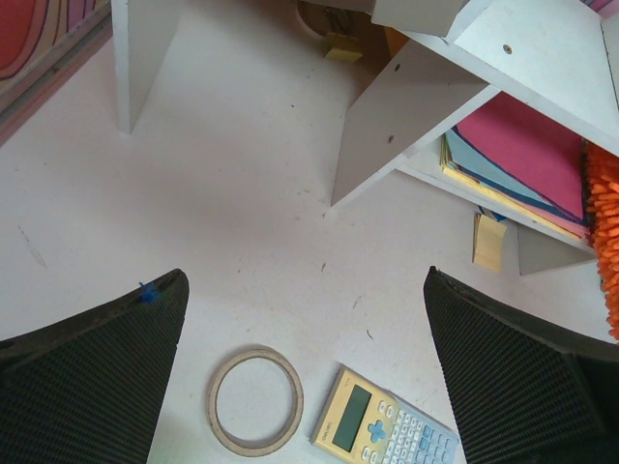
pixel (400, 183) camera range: 52.1 cm
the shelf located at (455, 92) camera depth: 29.1 cm
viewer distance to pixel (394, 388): 42.1 cm
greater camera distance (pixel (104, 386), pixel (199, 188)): pixel (199, 188)
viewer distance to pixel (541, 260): 53.6 cm
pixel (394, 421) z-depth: 39.2 cm
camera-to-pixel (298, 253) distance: 42.4 cm
